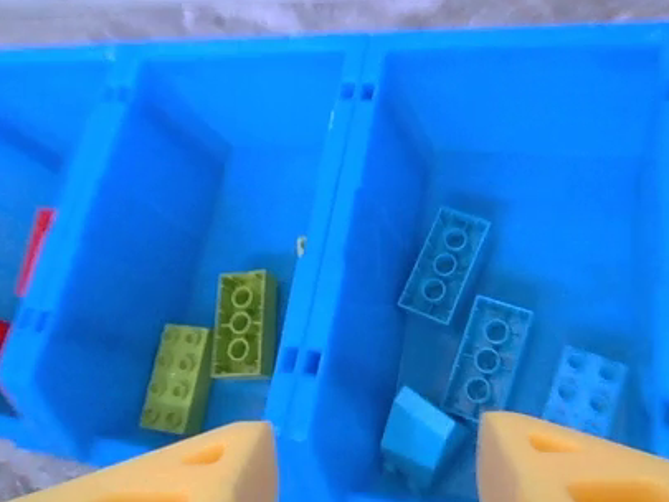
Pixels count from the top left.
From the camera's view, does putting your hand on the left side of the lime green brick @ (243, 354) and pushing move the lime green brick @ (243, 354) toward the light blue brick @ (585, 403)?

Yes.

If the light blue brick @ (585, 403) is the target, which direction of camera turn would correct the aim, right or left?

Right.

